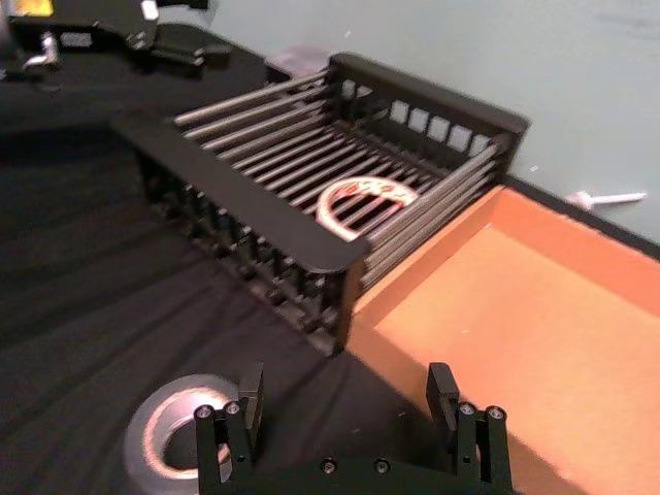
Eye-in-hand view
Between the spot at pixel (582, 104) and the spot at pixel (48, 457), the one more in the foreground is the spot at pixel (48, 457).
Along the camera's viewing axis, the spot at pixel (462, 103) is 35.9 cm out.
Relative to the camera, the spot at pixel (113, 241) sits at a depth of 31.8 cm.
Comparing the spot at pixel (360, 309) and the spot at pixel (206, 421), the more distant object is the spot at pixel (360, 309).
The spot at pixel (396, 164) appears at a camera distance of 41.7 cm.
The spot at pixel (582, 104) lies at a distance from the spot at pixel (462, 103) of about 12.0 cm.
